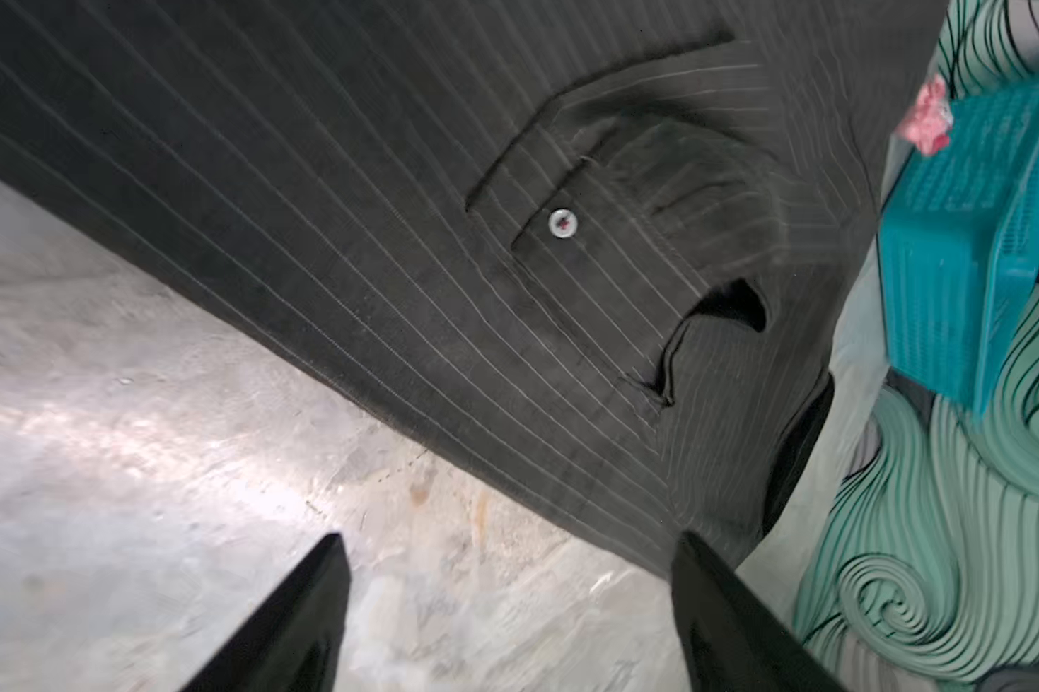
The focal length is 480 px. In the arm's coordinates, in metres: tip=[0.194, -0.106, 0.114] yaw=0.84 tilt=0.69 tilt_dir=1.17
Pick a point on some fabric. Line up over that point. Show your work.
Fabric: at (304, 65)
Spot straight below the gripper: (327, 371)
Gap right in the image ≈ 0.003 m
Gap up in the image ≈ 0.097 m
Image right, in the arm's axes = (cos(yaw), sin(yaw)) = (cos(0.84), sin(0.84)) = (0.667, 0.745)
Image up, in the arm's axes = (-sin(yaw), cos(yaw)) = (-0.745, 0.667)
Move = gap right · image right + gap up · image up = 0.003 · (0.667, 0.745) + 0.097 · (-0.745, 0.667) = (-0.070, 0.067) m
Target = tip + move = (0.194, -0.106) + (-0.070, 0.067) = (0.124, -0.039) m
Length of the move = √((-0.070)² + 0.067²) = 0.097 m
Already lined up (within 0.02 m)? 0.097 ≥ 0.02, so no
